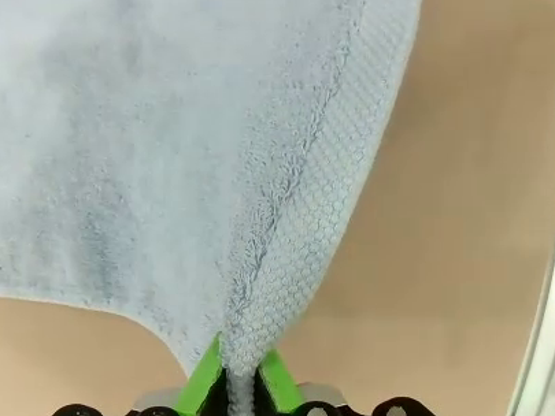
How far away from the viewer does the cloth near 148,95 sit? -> 25.7 cm
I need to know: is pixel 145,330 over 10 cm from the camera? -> yes
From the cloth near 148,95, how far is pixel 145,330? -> 13.6 cm
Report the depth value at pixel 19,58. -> 26.0 cm
